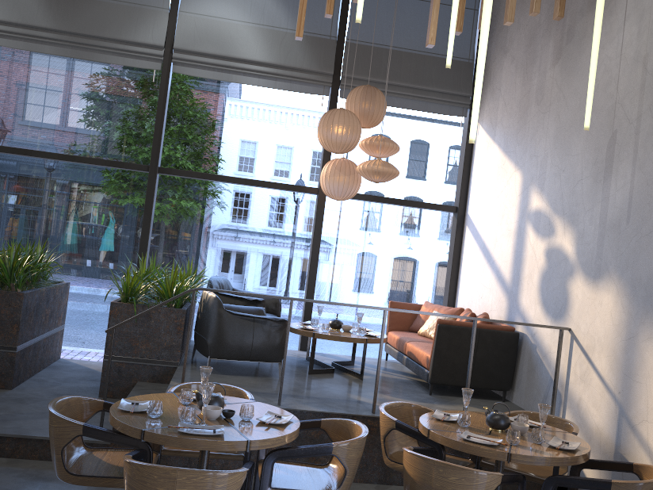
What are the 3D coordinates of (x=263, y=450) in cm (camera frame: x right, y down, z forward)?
(-40, 129, 445)

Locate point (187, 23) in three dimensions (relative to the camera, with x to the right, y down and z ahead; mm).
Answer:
(-1689, -2693, 8553)

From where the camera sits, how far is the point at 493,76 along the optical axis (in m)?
8.55

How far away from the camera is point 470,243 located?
8670 mm

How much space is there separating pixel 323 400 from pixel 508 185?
10.7 ft

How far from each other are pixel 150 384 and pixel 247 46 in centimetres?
430

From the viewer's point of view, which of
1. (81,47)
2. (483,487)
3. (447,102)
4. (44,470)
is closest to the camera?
(483,487)

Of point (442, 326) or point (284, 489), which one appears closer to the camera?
point (284, 489)

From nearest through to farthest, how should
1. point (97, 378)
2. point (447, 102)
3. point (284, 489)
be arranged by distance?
1. point (284, 489)
2. point (97, 378)
3. point (447, 102)

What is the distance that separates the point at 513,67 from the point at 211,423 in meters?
5.70

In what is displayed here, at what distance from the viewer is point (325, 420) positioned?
449cm

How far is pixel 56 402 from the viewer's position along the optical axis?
4.03 meters

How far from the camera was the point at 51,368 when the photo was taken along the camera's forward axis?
7744 mm

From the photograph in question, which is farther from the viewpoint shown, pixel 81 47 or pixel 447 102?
pixel 447 102

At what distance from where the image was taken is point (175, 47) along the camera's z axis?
8.48m

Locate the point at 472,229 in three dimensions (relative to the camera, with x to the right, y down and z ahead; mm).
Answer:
(1808, -191, 8639)

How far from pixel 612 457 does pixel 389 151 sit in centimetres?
402

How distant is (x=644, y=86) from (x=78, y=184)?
22644mm

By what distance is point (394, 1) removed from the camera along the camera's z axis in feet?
29.2

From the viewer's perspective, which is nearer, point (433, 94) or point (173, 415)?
point (173, 415)

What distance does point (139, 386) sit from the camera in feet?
21.4

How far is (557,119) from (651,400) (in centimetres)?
296

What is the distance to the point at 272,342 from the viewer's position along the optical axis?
21.6 feet
